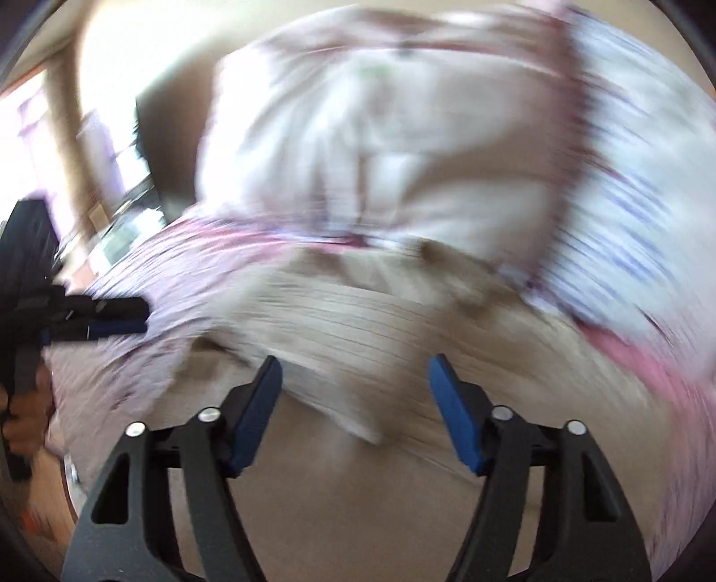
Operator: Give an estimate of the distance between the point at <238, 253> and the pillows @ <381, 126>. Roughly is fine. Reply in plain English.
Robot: Around 26 cm.
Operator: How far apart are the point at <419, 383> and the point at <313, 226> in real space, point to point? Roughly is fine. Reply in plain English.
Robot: approx 22 cm
